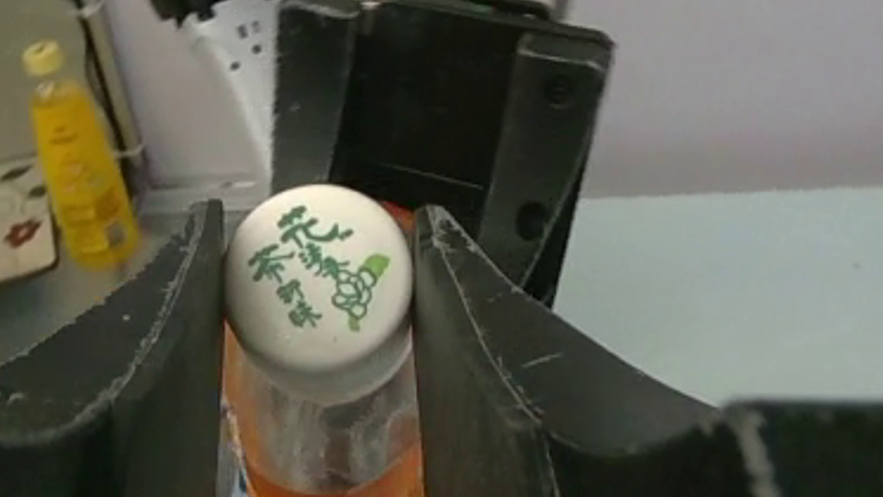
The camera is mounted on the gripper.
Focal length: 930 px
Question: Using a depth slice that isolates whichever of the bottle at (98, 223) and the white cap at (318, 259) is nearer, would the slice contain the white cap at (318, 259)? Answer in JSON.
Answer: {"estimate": "yes"}

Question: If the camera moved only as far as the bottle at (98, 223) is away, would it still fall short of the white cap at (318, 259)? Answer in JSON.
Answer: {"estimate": "no"}

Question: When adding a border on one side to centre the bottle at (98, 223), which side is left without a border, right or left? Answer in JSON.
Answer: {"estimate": "right"}

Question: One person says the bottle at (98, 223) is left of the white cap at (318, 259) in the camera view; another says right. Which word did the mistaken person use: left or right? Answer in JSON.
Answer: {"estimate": "right"}

